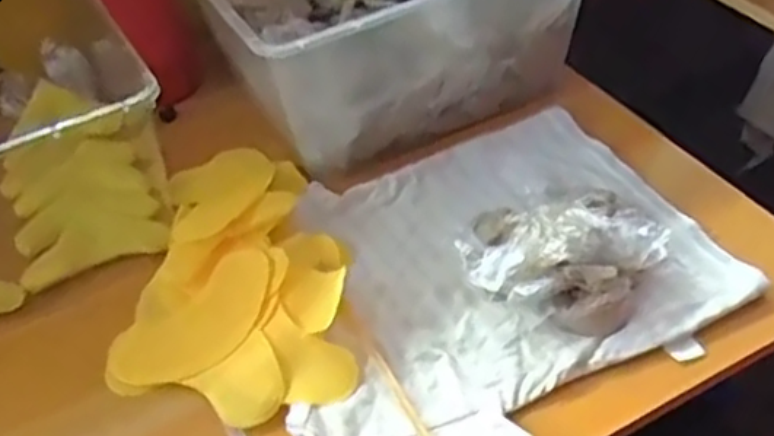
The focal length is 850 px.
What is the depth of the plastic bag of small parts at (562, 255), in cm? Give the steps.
Opposite edges: (456, 244), (668, 244)
Actual size ≈ 14.7 cm
Apparent size = 668 - 456 = 212 px
Depth = focal length * actual size / apparent size = 850 * 14.7 / 212 = 58.9 cm
